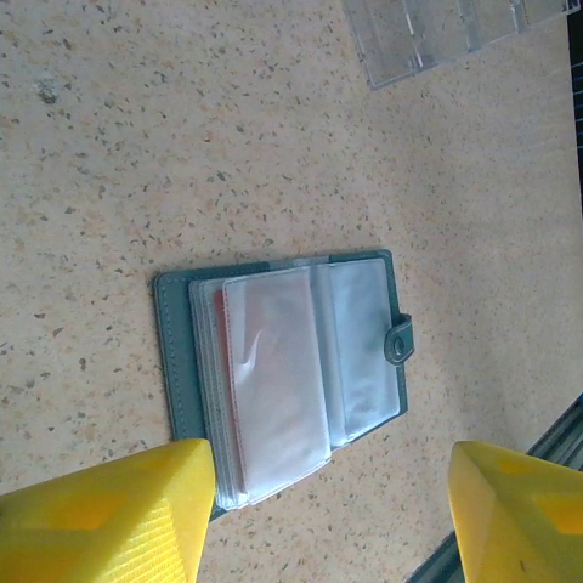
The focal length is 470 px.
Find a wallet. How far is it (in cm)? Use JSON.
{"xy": [284, 352], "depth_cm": 21.0}
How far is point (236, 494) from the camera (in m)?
0.192
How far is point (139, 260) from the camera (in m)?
0.182
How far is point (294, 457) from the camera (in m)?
0.212
